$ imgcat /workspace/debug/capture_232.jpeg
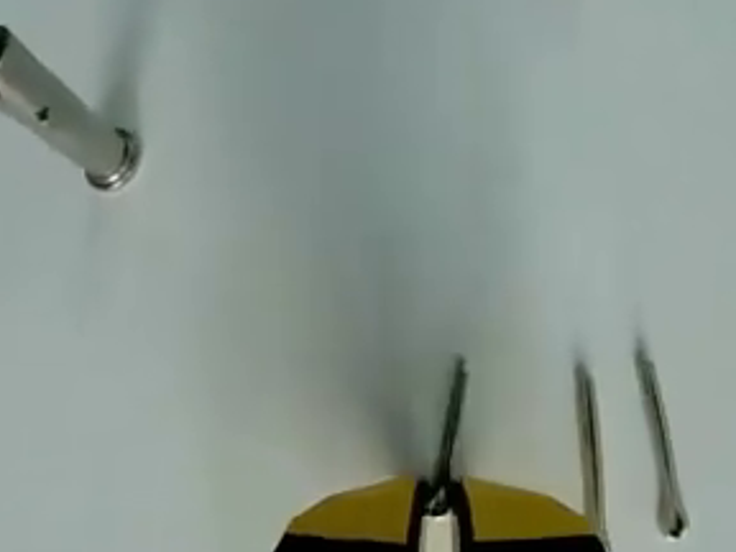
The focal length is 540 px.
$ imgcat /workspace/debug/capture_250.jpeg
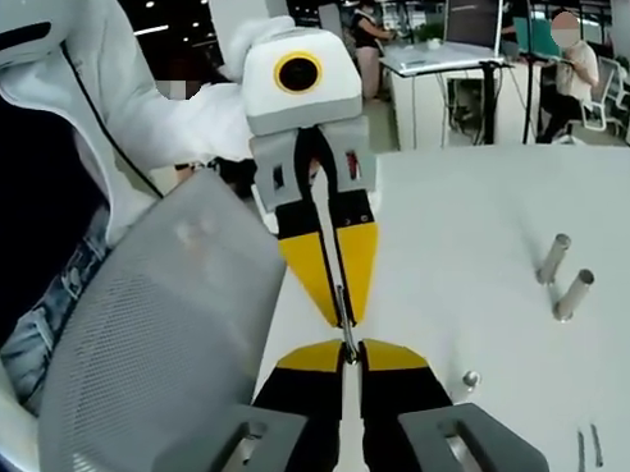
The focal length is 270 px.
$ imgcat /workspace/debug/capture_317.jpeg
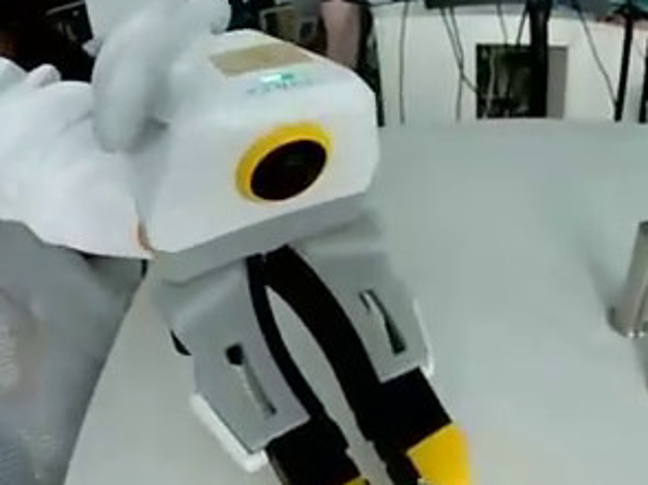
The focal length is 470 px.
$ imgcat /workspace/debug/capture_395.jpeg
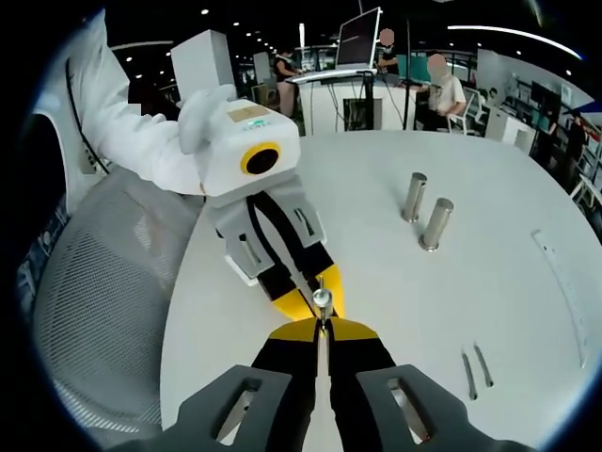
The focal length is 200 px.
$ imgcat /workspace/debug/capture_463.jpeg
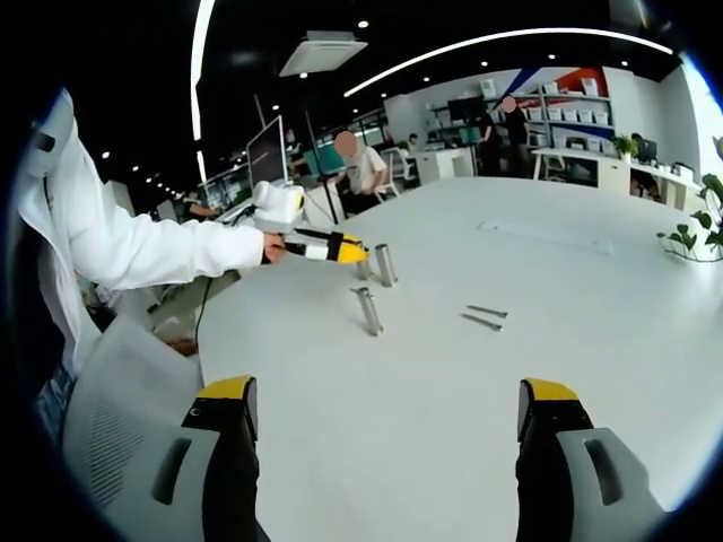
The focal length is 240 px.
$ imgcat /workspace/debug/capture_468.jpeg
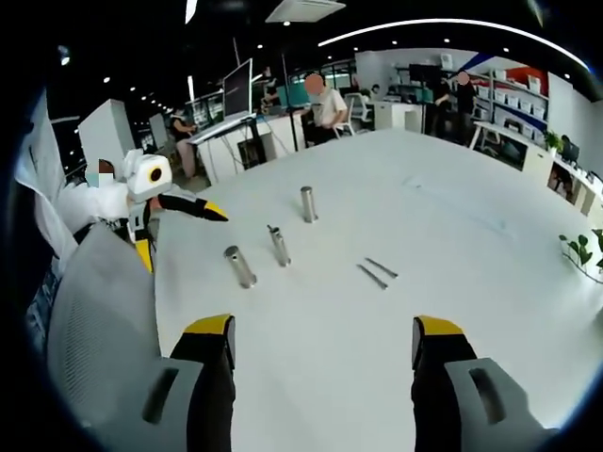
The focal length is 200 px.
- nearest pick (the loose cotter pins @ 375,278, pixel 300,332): Pixel 300,332.
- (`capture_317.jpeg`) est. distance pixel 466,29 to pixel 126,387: 1800 mm.
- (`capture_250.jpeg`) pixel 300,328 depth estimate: 285 mm.
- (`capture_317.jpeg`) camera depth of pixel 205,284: 149 mm.
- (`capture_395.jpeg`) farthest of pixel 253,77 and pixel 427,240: Pixel 253,77.
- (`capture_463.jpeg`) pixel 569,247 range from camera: 323 mm.
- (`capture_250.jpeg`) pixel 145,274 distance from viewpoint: 234 mm.
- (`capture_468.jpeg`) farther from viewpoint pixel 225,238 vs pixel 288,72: Pixel 288,72.
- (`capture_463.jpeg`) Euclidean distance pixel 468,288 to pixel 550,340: 139 mm.
